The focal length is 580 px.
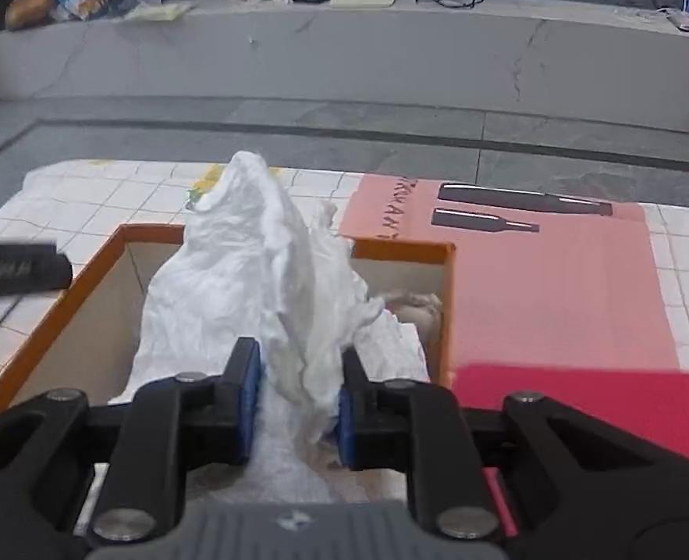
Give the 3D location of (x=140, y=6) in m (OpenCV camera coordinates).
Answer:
(-0.714, -0.957, 1.815)

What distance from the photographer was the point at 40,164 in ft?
5.290

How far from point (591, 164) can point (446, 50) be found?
0.524 metres

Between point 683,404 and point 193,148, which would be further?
point 193,148

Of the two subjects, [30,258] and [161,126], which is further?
[161,126]

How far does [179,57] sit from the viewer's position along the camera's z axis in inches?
70.78

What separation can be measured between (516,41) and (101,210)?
1308 mm

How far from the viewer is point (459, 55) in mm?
1560

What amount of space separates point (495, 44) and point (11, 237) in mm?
1378

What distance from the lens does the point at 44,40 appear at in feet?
6.169

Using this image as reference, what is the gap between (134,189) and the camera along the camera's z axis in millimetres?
614

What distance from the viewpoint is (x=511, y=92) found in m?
1.585

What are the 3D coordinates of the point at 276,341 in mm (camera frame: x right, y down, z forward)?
(-14, 13, 119)

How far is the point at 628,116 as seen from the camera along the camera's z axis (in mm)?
1519

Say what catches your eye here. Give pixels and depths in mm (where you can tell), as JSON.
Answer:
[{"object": "pink sheet", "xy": [509, 267], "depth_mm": 477}, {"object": "orange box", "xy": [48, 322], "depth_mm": 290}, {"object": "red folder", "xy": [591, 409]}, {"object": "crumpled white cloth", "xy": [263, 252]}]

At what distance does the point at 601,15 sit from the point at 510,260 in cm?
135.6

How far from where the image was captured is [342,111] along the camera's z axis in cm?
172.0

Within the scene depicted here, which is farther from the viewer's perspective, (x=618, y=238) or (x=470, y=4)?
(x=470, y=4)
